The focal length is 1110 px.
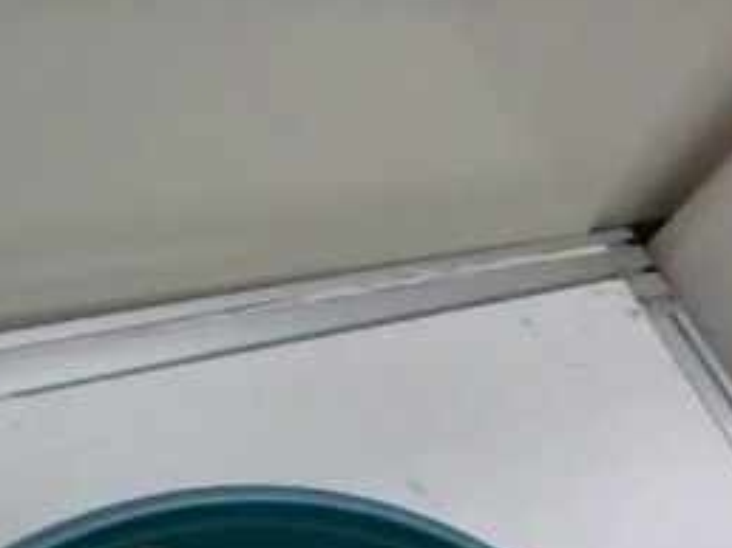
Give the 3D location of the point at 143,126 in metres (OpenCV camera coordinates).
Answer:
(-0.108, -0.071, 0.594)

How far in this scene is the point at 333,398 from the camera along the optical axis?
2.246ft

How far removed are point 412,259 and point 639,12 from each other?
0.229 metres

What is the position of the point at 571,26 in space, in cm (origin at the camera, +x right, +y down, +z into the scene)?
(12.4, -14.6, 68.1)

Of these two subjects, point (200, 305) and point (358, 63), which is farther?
point (200, 305)

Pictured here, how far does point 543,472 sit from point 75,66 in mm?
360

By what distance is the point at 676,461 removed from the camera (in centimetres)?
74.9

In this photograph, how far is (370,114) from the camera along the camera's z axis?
0.664 meters

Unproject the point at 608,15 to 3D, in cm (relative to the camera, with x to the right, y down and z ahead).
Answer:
(14.8, -15.5, 68.6)

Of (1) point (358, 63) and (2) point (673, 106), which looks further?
(2) point (673, 106)

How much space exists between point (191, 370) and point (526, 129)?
266 mm

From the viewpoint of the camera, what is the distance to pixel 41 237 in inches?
24.53

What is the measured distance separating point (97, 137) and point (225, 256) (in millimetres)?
142

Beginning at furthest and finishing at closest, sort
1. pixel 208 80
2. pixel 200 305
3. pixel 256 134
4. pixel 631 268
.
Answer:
pixel 631 268 → pixel 200 305 → pixel 256 134 → pixel 208 80

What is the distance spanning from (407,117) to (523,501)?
24.2 cm

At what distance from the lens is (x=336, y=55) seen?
2.017 ft

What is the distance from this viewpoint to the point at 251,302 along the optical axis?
72.5 centimetres

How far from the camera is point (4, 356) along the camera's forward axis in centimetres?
63.6

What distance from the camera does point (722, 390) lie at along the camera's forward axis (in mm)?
832

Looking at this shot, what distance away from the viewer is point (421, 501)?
655 mm

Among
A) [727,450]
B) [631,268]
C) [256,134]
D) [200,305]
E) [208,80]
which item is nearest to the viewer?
[208,80]

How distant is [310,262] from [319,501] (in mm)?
450
